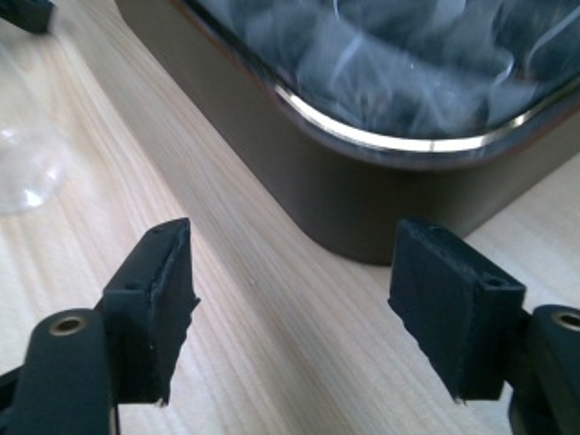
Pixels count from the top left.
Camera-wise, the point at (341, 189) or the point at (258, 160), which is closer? the point at (341, 189)
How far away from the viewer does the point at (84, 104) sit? 19.8 cm
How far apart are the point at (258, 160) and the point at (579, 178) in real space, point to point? 12.8 cm
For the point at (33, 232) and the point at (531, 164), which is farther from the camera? the point at (33, 232)
